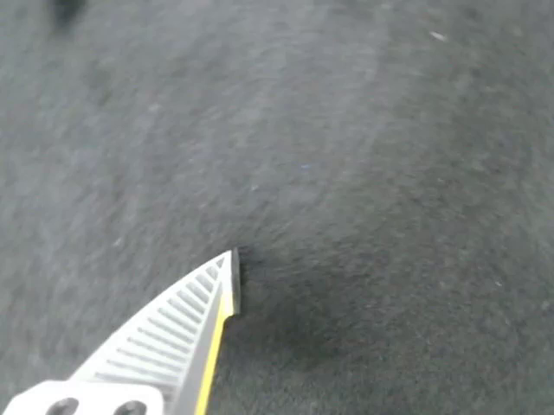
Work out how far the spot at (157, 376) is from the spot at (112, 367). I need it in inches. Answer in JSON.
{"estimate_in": 0.4}
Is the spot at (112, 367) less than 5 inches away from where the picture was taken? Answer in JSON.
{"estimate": true}
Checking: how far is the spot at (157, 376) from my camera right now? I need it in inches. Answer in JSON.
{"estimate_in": 3.3}
